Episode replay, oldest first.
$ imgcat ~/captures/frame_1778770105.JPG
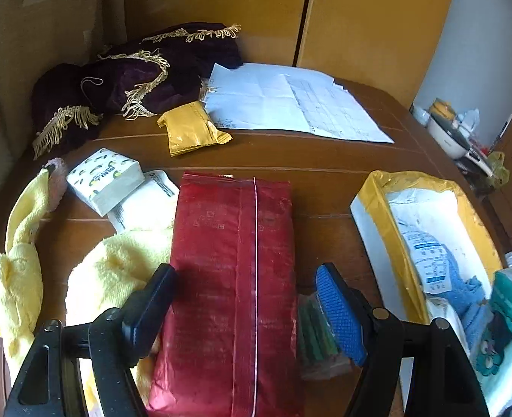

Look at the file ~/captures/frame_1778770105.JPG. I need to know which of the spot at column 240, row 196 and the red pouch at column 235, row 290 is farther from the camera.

spot at column 240, row 196

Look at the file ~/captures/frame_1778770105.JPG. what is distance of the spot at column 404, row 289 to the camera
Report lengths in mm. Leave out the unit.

133

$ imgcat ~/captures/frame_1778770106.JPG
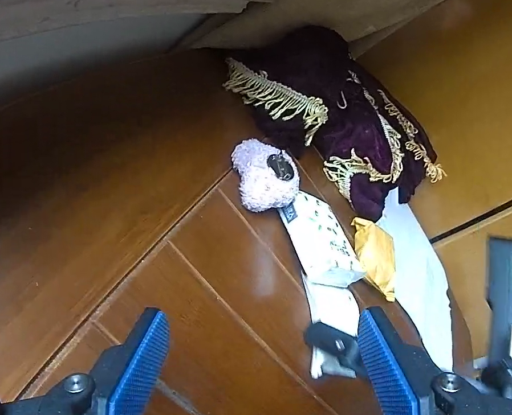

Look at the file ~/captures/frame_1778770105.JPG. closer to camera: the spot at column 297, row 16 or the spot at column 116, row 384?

spot at column 116, row 384

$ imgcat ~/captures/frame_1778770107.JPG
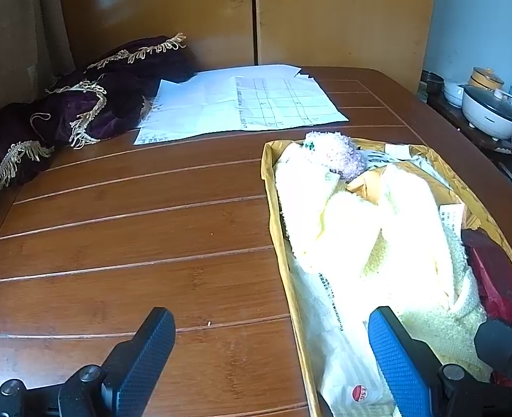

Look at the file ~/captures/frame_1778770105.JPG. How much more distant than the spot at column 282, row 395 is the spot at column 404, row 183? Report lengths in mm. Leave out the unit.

114

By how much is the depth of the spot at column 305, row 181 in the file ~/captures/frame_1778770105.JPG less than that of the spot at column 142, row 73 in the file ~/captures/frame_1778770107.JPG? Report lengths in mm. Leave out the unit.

246

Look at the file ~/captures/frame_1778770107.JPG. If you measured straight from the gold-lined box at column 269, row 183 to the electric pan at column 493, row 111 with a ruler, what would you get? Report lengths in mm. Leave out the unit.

1073

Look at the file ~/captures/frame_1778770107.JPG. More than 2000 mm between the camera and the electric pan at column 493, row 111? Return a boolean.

False

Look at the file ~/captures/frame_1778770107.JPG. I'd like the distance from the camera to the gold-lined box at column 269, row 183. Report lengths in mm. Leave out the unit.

230

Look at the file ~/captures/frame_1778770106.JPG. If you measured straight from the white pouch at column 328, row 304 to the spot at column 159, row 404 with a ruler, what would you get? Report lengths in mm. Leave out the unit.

159

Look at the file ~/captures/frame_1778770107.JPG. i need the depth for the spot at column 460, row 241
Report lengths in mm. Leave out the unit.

122

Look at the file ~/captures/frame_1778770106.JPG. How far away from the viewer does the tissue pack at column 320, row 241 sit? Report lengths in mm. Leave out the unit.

249

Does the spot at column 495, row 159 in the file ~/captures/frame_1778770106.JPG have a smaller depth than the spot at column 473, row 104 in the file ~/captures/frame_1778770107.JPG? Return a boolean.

True

